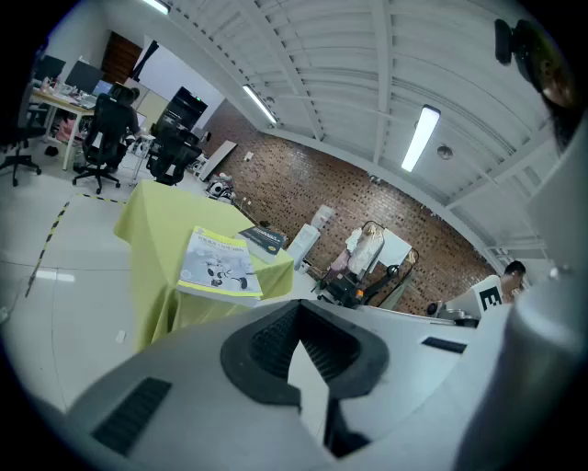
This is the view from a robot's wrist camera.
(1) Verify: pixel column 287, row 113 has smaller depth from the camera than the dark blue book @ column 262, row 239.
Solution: no
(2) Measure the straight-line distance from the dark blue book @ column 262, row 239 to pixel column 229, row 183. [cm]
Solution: Straight line: 422.7 centimeters.
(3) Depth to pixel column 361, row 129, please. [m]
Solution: 2.171 meters.
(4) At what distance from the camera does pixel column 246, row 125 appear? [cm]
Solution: Close to 426.7 centimeters.
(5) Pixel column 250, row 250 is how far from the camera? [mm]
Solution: Estimated at 537 millimeters.
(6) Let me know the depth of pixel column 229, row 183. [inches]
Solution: About 157.4 inches from the camera.
